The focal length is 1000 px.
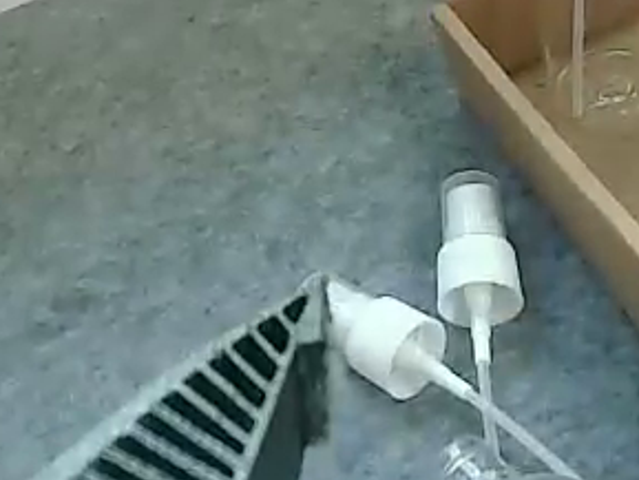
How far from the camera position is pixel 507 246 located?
27.4 cm

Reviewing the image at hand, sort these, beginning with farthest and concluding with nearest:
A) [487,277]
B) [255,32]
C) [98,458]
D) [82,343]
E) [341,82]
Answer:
[255,32], [341,82], [82,343], [487,277], [98,458]

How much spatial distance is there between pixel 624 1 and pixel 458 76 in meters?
0.058

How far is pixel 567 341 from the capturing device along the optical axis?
0.265m

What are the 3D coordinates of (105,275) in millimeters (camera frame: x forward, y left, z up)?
(336, 71, -11)

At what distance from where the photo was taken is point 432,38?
0.362m

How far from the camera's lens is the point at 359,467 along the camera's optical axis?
0.262 metres

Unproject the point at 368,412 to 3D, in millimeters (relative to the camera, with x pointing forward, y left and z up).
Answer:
(271, -13, -46)

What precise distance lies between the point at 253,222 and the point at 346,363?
0.226 feet

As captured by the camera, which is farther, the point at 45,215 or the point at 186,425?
the point at 45,215

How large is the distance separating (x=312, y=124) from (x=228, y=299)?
7.5 centimetres

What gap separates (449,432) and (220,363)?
0.152 meters

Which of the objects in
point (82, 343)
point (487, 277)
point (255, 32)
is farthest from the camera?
point (255, 32)

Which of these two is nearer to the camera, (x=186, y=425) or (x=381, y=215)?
(x=186, y=425)

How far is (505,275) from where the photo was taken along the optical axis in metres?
0.265

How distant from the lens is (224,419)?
0.358 ft

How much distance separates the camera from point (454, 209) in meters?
0.284

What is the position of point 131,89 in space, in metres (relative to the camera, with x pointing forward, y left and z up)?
(0.399, 0.075, 0.060)

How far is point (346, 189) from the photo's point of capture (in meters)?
0.327

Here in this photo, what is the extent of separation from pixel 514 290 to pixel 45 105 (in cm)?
23.0

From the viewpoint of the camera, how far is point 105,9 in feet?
1.460

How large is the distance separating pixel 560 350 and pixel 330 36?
0.556 feet

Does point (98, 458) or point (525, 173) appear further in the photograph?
point (525, 173)
